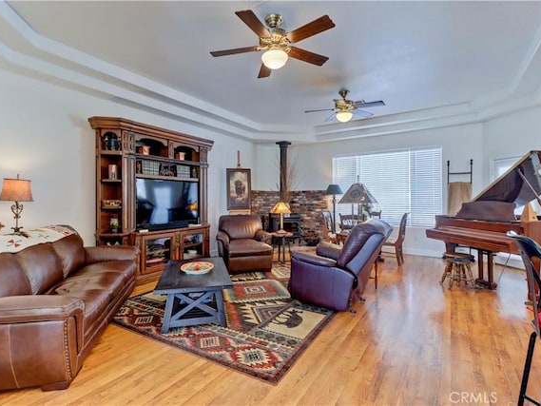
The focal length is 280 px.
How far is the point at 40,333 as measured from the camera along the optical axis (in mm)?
1701

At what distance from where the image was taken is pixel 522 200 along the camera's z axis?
12.0 ft

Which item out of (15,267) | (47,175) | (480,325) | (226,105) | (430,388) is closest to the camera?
(430,388)

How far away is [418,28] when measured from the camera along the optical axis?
2.92 m

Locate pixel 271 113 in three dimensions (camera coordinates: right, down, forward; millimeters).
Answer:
(9, -1892, 5856)

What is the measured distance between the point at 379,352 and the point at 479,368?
685 millimetres

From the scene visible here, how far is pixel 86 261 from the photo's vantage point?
130 inches

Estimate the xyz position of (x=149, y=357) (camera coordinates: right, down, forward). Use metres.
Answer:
(-0.97, 1.24, 2.18)

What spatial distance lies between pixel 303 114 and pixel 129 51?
11.9ft

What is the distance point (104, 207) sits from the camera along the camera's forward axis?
3911mm

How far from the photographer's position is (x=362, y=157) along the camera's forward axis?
688 centimetres

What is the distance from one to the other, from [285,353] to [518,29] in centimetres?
397

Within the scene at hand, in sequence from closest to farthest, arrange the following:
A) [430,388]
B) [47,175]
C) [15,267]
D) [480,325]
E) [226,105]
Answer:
[430,388] < [15,267] < [480,325] < [47,175] < [226,105]

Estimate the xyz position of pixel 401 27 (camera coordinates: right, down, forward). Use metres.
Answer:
(1.34, -1.81, 2.90)

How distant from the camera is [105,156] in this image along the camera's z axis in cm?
405

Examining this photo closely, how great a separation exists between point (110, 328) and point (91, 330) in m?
0.60

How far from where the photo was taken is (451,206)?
18.3 ft

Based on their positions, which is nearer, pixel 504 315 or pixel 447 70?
pixel 504 315

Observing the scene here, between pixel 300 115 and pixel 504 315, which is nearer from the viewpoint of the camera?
pixel 504 315

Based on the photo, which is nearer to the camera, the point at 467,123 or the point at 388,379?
the point at 388,379

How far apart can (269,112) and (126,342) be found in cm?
478

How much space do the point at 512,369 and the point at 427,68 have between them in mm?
3534

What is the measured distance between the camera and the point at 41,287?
246cm
